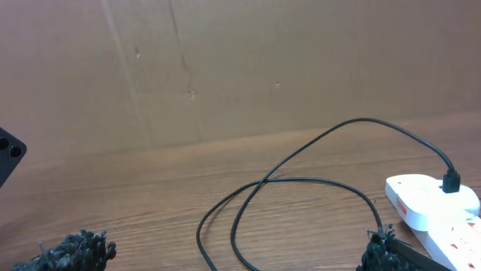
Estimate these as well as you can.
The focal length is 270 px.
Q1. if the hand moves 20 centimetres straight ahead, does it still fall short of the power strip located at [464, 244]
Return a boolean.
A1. False

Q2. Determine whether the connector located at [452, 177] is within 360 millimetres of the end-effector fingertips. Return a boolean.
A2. True

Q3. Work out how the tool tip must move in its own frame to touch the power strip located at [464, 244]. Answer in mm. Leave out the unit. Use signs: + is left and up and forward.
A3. (-217, -121, 124)

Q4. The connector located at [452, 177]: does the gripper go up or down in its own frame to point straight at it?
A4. down

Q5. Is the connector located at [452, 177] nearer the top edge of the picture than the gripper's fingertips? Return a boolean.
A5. True

